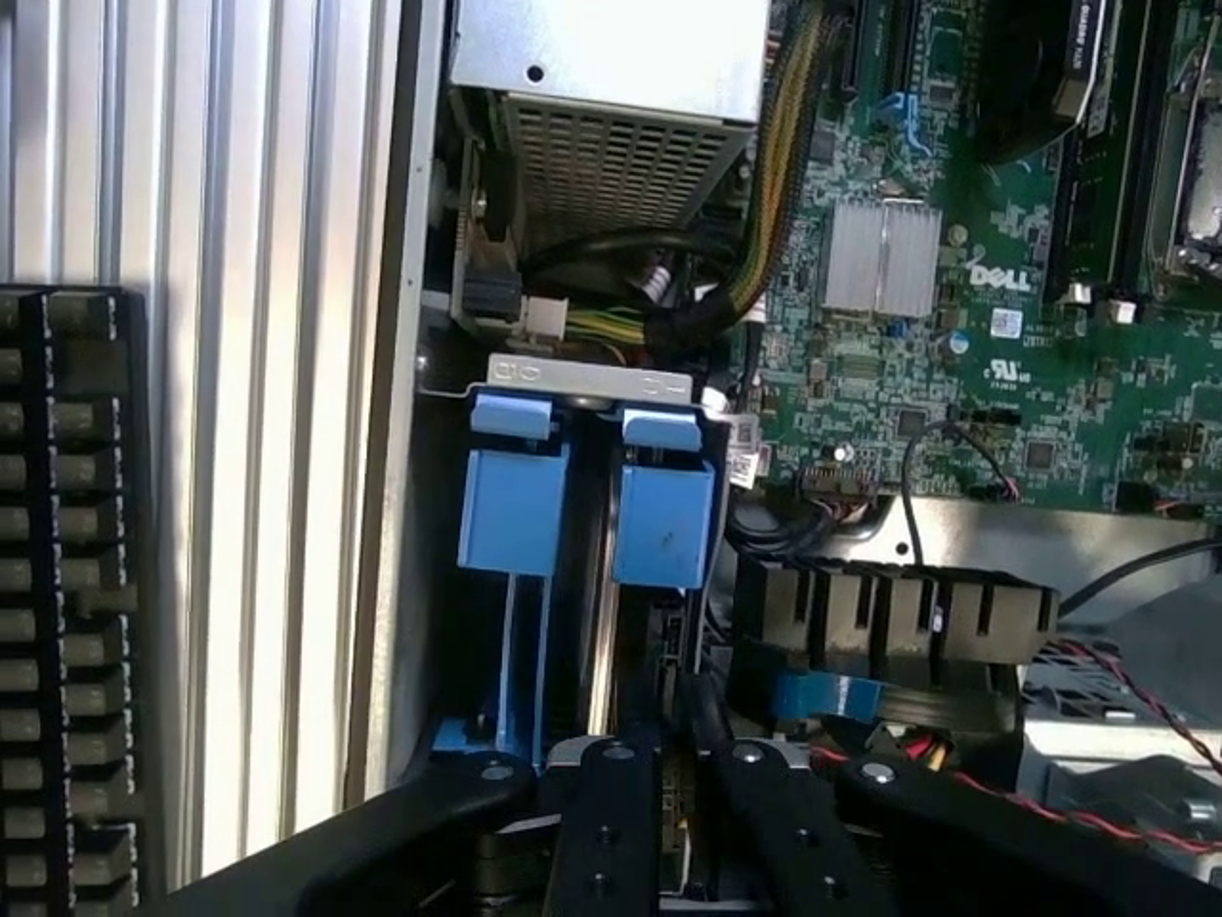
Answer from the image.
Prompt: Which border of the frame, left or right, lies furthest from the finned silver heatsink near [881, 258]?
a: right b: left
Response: b

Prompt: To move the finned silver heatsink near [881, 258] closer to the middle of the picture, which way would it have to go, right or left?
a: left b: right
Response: a

